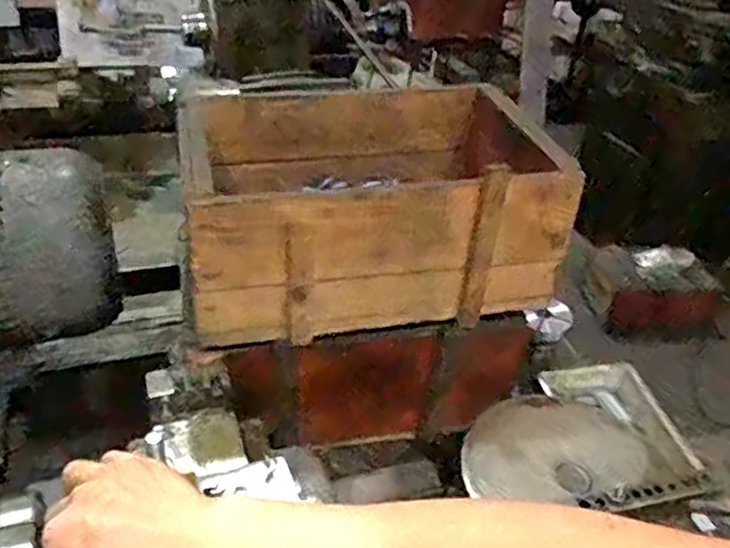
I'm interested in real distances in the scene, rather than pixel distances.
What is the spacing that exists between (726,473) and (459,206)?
165.9cm

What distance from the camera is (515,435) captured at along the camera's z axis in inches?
24.24

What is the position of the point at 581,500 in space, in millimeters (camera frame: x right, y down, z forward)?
(177, 184, 561)

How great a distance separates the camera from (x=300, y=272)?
1.979ft

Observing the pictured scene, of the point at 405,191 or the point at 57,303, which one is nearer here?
the point at 405,191

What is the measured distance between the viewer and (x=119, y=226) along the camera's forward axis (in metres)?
1.17

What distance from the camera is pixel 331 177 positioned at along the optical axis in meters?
0.81

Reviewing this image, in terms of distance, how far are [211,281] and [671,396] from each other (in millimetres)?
1640

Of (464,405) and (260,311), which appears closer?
(260,311)

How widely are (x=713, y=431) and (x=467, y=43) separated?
159.8 centimetres

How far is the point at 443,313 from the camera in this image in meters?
0.68

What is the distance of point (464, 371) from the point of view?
29.55 inches

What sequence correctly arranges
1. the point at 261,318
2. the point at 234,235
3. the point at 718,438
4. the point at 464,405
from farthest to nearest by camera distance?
1. the point at 718,438
2. the point at 464,405
3. the point at 261,318
4. the point at 234,235

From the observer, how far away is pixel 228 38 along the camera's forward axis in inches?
50.70

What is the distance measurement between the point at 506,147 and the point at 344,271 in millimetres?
324

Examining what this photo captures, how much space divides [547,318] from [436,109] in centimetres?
29.0

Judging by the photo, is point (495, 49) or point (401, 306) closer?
point (401, 306)

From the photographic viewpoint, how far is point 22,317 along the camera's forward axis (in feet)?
2.09

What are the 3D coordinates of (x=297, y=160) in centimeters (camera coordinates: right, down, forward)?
(-8.0, -13.3, 80.5)

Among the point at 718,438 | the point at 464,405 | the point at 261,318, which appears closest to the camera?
the point at 261,318

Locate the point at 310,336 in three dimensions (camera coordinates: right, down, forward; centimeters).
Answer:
(-5.1, 5.9, 64.7)

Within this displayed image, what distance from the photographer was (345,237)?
59.6 centimetres

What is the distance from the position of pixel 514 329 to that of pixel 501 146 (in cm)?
23.5
